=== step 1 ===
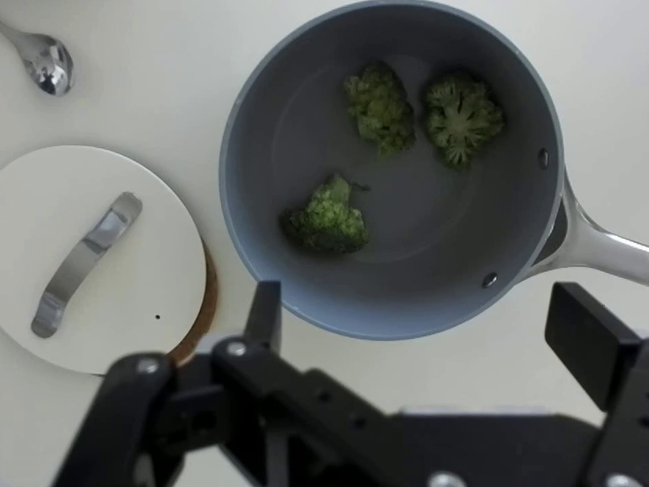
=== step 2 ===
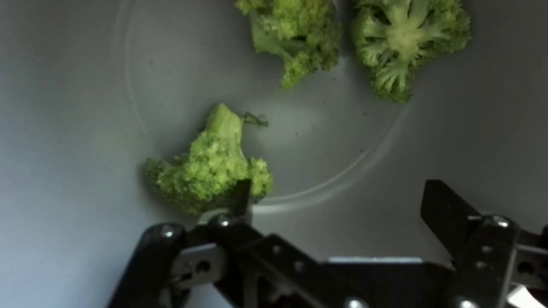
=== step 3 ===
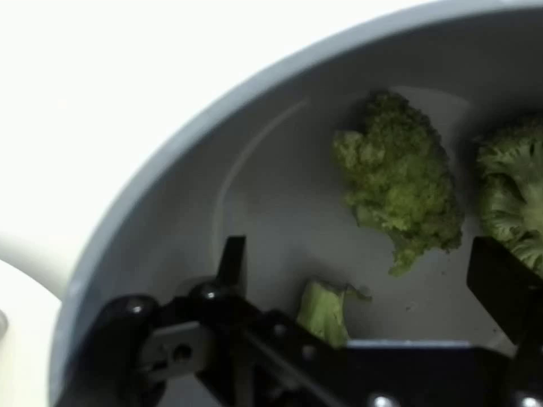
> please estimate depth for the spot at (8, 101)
Maybe 0.189 meters.
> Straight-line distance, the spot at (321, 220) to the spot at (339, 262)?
approx 0.023 meters
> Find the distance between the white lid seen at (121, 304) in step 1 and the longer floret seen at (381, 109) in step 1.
Estimated: 0.270 meters.
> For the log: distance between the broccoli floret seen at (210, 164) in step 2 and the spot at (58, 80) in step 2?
Somewhere around 0.075 meters.
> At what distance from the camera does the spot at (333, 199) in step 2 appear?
Roughly 0.204 meters.
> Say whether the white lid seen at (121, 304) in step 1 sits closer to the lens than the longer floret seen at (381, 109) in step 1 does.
No.
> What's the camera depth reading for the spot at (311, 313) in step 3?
The spot at (311, 313) in step 3 sits about 0.181 meters away.
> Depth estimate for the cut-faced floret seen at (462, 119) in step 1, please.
Maybe 0.356 meters.
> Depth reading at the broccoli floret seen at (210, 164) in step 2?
Roughly 0.160 meters from the viewpoint.
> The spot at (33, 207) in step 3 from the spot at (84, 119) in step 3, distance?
Estimated: 0.054 meters.
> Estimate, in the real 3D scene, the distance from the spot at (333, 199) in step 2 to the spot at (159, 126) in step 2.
Somewhere around 0.118 meters.
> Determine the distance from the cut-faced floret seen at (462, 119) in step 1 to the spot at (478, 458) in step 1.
About 0.308 meters apart.
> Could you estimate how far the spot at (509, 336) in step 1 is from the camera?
Roughly 0.447 meters.
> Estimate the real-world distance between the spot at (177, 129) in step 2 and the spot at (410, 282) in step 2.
Close to 0.152 meters.
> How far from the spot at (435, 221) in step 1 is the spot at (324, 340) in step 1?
0.147 meters
